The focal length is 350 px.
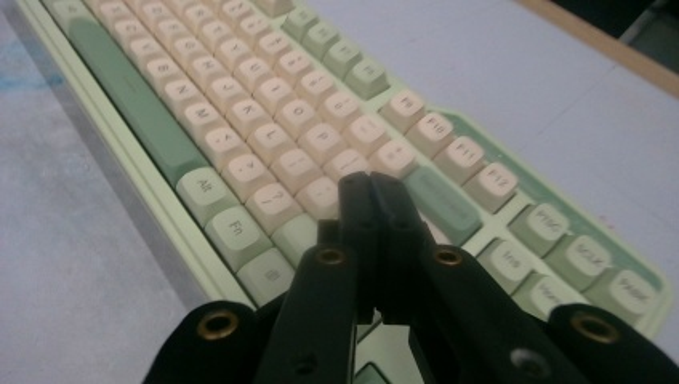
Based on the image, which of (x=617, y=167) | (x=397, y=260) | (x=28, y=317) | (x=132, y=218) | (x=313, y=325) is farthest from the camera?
(x=617, y=167)

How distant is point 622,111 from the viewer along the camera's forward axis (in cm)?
26.9

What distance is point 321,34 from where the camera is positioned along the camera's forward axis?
19.5 cm

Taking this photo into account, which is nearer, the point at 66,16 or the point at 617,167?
the point at 66,16

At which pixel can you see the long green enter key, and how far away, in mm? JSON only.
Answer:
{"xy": [442, 205], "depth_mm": 146}

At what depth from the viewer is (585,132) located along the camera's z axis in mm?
248

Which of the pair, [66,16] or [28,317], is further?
[66,16]

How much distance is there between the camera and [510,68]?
278 mm

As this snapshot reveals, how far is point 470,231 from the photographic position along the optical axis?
5.70 inches

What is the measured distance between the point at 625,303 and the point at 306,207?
128 millimetres

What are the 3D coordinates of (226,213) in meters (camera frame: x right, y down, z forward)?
(-0.043, 0.008, 0.135)

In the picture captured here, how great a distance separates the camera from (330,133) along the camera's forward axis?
0.16 m

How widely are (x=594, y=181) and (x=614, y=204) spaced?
1.7cm

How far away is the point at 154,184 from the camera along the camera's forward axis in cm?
14.5

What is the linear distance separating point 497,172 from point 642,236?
12.2cm

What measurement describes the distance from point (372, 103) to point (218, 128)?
7.9 cm

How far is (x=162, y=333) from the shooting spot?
0.13m

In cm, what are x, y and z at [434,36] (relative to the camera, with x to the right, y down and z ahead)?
(7.9, -12.9, 28.7)
